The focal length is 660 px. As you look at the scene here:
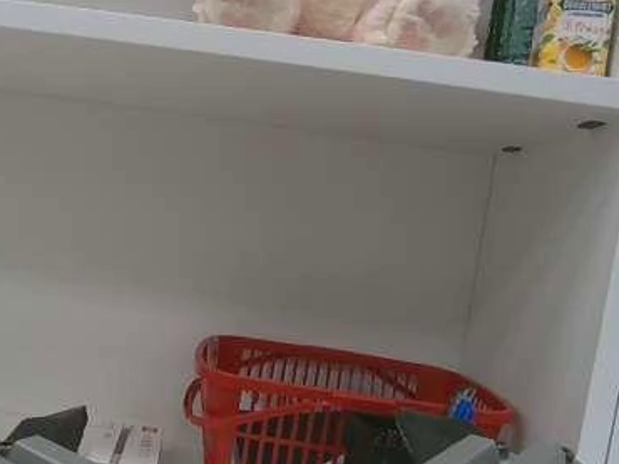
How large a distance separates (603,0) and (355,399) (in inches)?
12.42

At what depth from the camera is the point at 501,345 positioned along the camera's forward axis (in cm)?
58.1

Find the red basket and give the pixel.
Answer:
(345, 384)

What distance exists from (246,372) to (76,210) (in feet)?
0.766

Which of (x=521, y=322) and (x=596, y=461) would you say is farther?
(x=521, y=322)

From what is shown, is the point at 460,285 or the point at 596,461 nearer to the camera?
the point at 596,461

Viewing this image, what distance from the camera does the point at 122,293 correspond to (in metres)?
0.634

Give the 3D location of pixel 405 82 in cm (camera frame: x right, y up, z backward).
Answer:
(5.8, 9.3, -42.8)

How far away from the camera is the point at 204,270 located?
642mm

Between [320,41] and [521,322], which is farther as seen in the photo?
[521,322]

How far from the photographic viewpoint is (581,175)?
1.626 ft

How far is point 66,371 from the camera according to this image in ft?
2.063

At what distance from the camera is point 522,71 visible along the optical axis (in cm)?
42.6

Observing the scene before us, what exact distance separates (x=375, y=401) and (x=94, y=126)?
1.243 ft

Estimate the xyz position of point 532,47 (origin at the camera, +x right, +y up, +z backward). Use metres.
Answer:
(0.157, 0.131, -0.505)

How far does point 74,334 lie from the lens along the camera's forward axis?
630 millimetres

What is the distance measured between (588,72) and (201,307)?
382 millimetres

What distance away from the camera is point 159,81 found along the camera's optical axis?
1.640 ft
